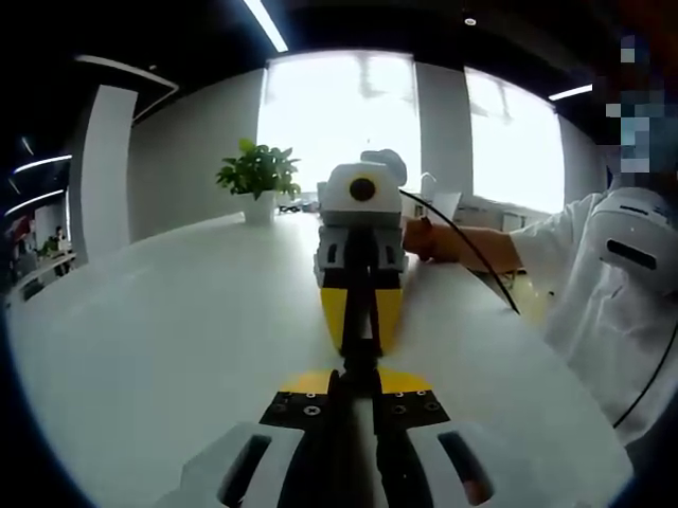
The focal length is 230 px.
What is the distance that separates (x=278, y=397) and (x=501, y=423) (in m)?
0.123

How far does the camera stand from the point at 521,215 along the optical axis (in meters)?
2.057

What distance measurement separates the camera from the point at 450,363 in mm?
140

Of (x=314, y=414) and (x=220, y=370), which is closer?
(x=314, y=414)

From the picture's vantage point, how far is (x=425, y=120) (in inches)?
76.06

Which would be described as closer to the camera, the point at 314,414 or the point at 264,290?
the point at 314,414

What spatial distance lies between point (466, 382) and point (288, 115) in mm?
2659

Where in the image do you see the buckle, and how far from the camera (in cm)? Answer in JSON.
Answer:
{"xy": [361, 360], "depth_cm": 13.8}

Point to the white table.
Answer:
(158, 319)

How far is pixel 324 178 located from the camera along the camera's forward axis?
2.217 metres

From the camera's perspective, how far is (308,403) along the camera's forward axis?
0.249 feet

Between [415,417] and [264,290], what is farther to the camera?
[264,290]

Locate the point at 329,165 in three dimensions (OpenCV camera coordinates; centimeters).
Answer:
(-20.1, -105.5, 217.0)

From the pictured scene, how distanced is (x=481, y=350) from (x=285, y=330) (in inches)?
6.50

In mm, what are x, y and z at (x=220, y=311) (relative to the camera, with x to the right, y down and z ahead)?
(-136, 47, 207)

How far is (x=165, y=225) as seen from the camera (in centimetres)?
226.0

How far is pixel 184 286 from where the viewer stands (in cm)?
26.1

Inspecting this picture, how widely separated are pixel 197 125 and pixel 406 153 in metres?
2.508

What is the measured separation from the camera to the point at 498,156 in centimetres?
198.7
